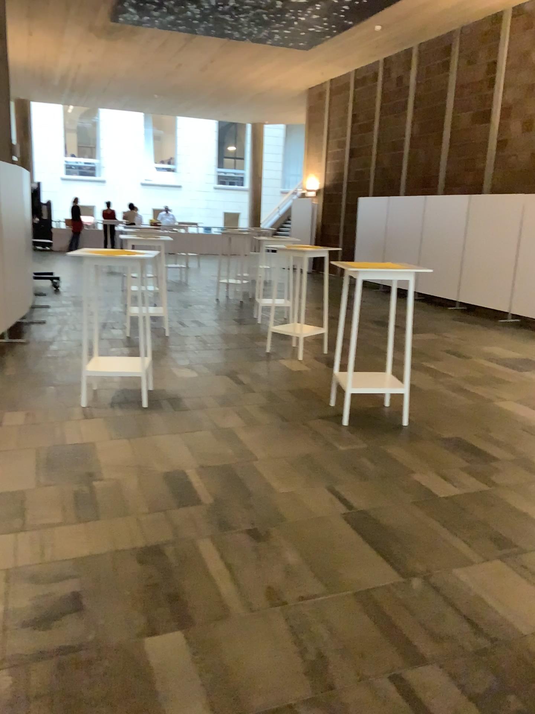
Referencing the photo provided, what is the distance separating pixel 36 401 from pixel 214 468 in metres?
1.86

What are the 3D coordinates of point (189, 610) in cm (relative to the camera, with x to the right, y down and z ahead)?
(-31, 100, 233)

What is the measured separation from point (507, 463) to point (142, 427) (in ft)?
8.16

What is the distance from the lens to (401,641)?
2.19 metres

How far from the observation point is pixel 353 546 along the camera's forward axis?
281 centimetres

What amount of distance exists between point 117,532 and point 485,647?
168 cm

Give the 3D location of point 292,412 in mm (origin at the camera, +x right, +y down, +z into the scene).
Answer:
(186, 451, 4625)

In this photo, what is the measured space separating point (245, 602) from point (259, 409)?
2336mm

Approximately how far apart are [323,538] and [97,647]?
116 centimetres

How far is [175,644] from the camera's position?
7.04 feet

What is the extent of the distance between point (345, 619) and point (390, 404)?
2736 mm

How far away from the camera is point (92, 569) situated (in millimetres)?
2561

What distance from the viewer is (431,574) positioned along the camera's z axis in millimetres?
2617

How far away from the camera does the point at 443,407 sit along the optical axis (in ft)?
16.1

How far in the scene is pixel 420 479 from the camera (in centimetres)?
357

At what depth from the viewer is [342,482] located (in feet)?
11.4

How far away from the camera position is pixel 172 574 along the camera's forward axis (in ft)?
8.36

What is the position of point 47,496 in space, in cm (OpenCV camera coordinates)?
(-118, 76, 318)
